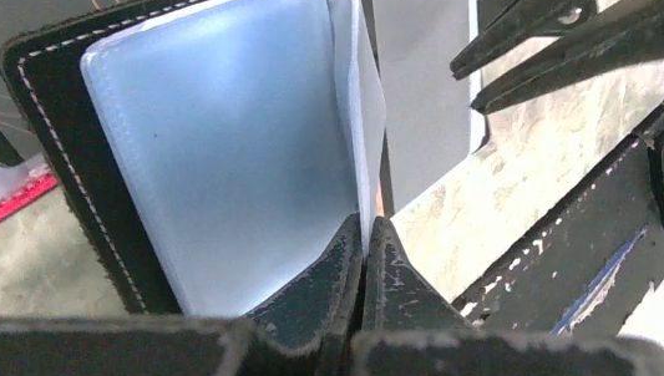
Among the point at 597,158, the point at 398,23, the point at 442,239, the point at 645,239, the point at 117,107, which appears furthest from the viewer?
the point at 645,239

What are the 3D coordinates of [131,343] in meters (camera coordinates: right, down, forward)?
(-0.012, 0.010, 0.035)

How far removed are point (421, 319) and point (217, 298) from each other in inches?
3.08

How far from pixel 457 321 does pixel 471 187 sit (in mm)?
165

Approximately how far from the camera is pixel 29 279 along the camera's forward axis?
0.140 metres

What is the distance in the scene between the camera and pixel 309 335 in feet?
0.242

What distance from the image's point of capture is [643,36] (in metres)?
0.105

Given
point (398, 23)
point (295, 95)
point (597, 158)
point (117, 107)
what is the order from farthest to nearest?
point (597, 158), point (398, 23), point (295, 95), point (117, 107)

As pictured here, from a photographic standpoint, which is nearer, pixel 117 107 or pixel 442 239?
pixel 117 107

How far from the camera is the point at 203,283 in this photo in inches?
5.52

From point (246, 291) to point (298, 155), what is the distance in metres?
0.039

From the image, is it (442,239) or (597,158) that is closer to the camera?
(442,239)

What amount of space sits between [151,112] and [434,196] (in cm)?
13.2

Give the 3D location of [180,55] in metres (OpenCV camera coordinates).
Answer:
(-0.032, -0.028, 0.118)

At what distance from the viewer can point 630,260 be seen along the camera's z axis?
0.344 metres

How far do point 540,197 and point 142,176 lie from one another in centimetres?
21.3

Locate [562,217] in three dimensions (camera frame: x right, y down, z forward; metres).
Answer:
(0.128, 0.016, 0.287)

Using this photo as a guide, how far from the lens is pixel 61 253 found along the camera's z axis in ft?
0.472

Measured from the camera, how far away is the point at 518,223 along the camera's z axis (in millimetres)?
263

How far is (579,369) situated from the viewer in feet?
0.103

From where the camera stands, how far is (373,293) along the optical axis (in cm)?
9.1

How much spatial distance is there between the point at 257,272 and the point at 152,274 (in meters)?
0.026

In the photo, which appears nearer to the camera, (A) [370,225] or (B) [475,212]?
(A) [370,225]
